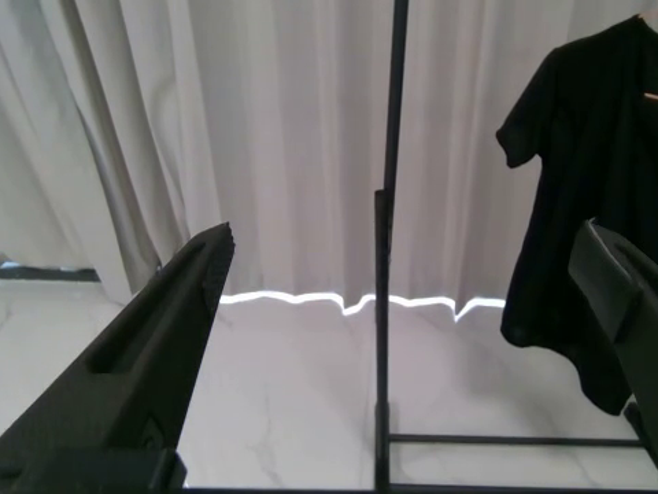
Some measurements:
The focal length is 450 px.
Find the depth of the point at (x=210, y=44). Answer in m.
1.33

please estimate depth for the point at (x=289, y=147)
Answer in m.
1.47

Would you say the point at (x=435, y=461) or the point at (x=240, y=316) is farther from the camera?
point at (x=240, y=316)

